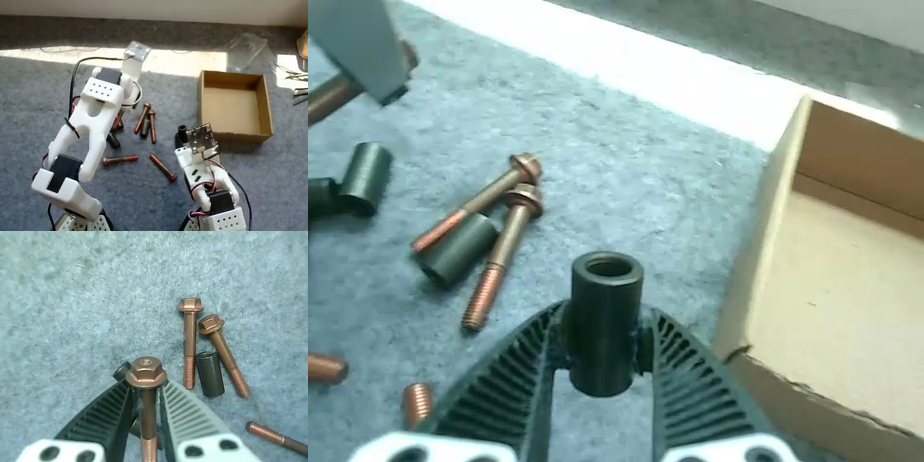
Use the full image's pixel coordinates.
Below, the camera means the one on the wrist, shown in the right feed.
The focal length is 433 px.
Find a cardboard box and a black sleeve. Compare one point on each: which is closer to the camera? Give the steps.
Cardboard box: at (760, 251), depth: about 16.6 cm
Black sleeve: at (606, 317), depth: about 10.7 cm
Depths: 10.7 < 16.6
Closer: black sleeve
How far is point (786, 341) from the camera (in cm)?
20.0
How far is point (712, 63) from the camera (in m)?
0.324
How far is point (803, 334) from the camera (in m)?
0.203
